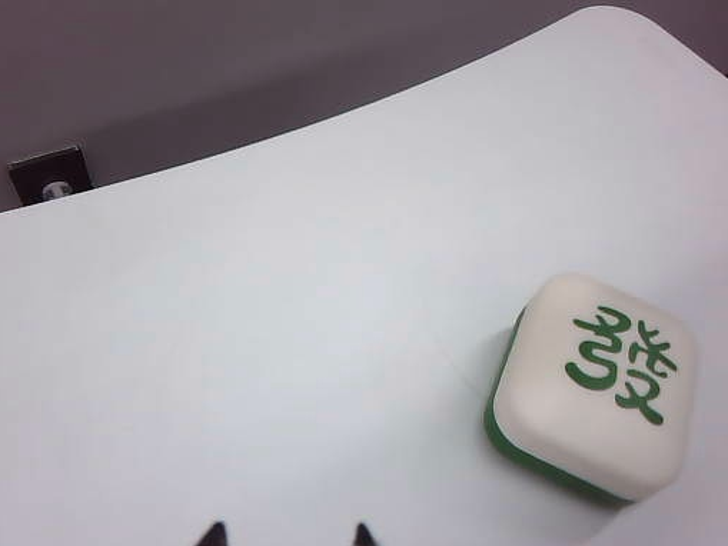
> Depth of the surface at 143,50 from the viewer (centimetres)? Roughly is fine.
Approx. 75 centimetres
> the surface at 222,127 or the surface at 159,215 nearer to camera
The surface at 159,215
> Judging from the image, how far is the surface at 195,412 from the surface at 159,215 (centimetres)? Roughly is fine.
Approx. 14 centimetres
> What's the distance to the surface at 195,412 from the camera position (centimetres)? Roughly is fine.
Approx. 34 centimetres
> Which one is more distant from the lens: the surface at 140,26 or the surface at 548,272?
The surface at 140,26
